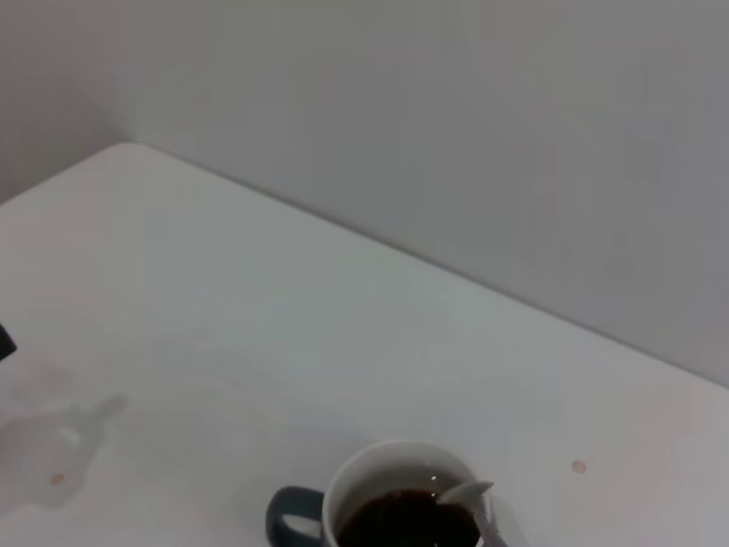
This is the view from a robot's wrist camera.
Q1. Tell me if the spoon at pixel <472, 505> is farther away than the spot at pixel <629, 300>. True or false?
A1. false

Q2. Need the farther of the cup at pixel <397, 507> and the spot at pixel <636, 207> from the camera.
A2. the spot at pixel <636, 207>

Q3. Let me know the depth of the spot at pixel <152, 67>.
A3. 67.0 centimetres

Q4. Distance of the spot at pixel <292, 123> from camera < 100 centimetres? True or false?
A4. true

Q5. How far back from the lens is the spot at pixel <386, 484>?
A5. 37.2 centimetres

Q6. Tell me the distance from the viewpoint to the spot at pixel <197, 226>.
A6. 65.8 centimetres

